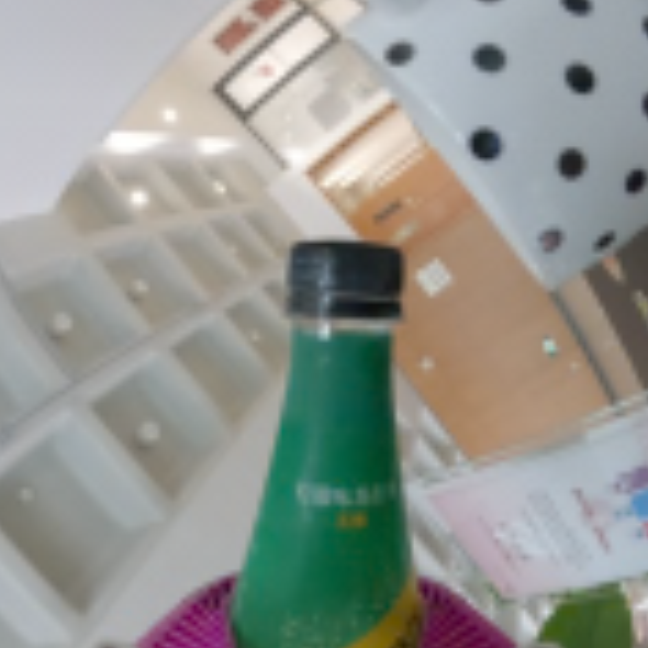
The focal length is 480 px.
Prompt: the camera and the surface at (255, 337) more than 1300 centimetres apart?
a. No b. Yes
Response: a

